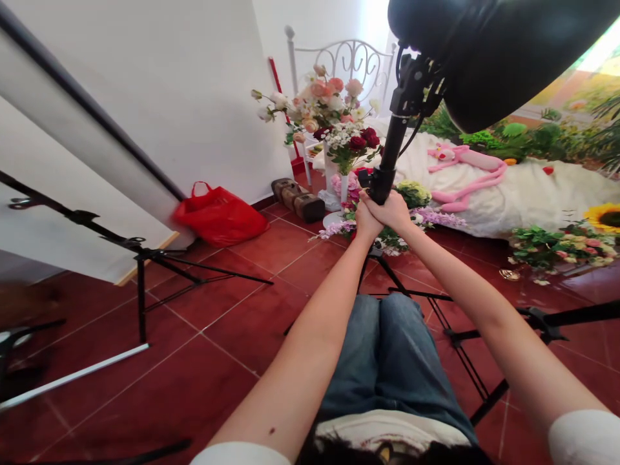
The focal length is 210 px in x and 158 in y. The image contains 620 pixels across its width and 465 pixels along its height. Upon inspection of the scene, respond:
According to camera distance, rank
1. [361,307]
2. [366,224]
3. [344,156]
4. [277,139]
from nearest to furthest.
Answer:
1. [366,224]
2. [361,307]
3. [344,156]
4. [277,139]

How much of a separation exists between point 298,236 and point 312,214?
0.249 metres

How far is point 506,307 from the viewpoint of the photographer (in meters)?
0.205

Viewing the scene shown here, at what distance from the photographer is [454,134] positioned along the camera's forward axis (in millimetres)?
1844

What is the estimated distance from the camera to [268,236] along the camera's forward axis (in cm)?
167.7

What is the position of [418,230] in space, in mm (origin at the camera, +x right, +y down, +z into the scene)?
(186, -5, 326)

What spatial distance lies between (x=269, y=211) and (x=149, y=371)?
134.3cm

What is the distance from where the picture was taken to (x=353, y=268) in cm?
31.4

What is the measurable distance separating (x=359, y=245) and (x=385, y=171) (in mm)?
173

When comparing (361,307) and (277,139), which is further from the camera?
(277,139)

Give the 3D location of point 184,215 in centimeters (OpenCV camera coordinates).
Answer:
(-67.1, -12.4, 141.8)

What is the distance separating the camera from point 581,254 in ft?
2.187

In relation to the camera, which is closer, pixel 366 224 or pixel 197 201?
pixel 366 224

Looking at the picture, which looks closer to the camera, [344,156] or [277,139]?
[344,156]

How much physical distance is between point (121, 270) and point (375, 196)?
1118mm

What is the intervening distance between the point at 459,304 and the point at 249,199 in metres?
1.792

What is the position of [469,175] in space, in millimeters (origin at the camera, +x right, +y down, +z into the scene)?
(1193, -580, 1308)

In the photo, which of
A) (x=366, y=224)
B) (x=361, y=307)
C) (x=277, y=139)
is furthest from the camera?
(x=277, y=139)

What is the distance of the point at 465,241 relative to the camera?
1.422 m

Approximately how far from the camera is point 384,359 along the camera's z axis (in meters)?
0.456

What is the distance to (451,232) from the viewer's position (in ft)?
4.793

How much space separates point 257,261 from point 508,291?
1.757 metres

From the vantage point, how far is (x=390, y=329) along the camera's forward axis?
49.9cm
